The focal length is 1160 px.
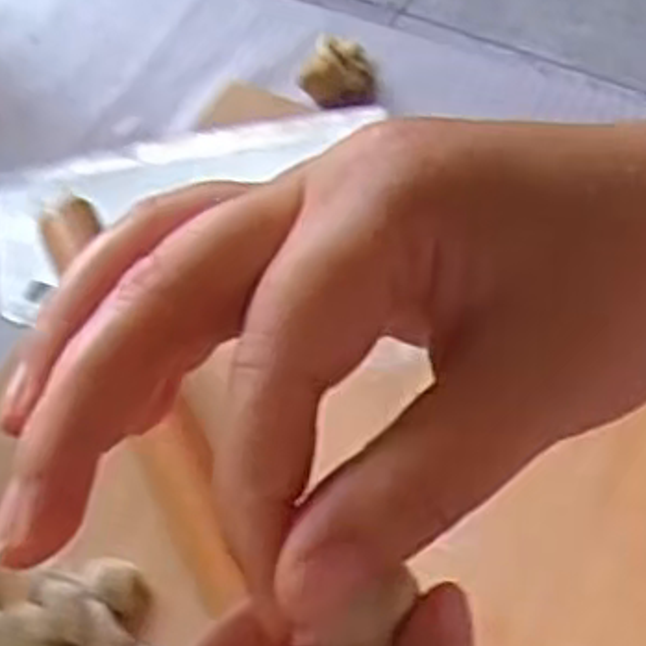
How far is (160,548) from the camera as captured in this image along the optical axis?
0.413 metres

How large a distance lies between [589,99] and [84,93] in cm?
109.4

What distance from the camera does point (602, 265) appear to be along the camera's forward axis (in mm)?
196

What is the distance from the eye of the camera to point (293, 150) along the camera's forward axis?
50.3 cm

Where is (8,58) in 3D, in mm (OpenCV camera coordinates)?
(-161, -136, 592)

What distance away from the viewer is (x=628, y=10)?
1589mm

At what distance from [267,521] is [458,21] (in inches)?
58.59

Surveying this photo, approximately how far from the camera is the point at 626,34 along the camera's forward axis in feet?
5.176

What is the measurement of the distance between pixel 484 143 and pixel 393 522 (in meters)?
0.064

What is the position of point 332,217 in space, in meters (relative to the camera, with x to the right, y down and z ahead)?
(0.002, -0.017, 0.189)

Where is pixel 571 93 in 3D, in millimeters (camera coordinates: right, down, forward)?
(338, -313, 1547)

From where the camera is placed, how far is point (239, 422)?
0.185 metres

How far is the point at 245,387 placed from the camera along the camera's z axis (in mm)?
187

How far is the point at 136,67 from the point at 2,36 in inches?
3.17

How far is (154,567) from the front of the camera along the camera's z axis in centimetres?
41.2

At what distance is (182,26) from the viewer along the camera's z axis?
22.85 inches

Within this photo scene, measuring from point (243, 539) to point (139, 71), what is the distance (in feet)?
1.398

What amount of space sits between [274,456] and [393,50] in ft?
4.651
